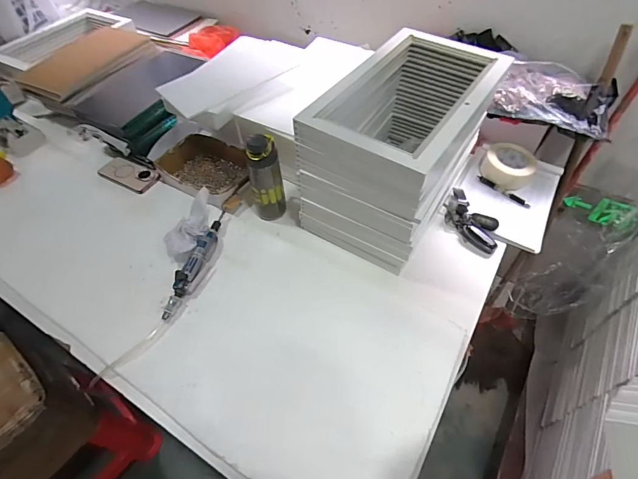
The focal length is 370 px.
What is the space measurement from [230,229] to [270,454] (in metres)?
0.485

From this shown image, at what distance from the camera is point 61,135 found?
3.861 feet

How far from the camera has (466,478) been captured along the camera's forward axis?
1323mm

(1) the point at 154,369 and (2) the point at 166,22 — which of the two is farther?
(2) the point at 166,22

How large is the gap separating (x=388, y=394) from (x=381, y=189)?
36.9 centimetres

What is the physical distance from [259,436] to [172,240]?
0.448 m

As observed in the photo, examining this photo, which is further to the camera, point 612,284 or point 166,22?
point 166,22

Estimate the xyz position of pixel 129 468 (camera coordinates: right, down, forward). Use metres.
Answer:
(-0.661, 0.796, 1.301)

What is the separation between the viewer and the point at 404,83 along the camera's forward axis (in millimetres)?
942

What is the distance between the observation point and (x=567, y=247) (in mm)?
1273

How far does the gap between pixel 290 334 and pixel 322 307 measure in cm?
9.0

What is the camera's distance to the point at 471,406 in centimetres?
146.9

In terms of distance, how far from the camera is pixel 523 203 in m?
0.955

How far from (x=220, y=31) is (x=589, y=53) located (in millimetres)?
1254

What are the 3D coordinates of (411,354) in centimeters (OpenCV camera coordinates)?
(17.4, 21.7, 70.5)

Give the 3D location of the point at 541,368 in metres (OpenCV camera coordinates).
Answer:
(0.833, 0.483, 1.398)

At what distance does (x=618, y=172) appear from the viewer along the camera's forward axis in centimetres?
116.5

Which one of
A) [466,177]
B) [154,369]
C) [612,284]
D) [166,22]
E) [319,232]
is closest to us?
[154,369]

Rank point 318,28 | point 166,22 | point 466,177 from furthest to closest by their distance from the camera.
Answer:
point 166,22 → point 318,28 → point 466,177

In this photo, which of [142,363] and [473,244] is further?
[473,244]

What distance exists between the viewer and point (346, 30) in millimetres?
1370

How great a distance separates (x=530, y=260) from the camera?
53.04 inches

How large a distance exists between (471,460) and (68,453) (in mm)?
1302
